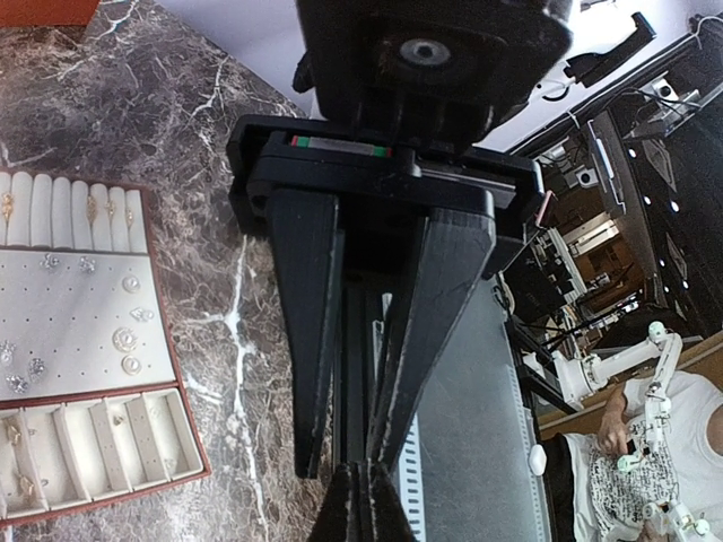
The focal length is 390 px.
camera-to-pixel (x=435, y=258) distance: 99 mm
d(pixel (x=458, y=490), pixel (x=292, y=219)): 431 mm
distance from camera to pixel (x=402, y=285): 103 mm
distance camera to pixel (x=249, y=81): 506 mm
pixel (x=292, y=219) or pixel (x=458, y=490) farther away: pixel (x=458, y=490)
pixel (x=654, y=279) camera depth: 3899 mm
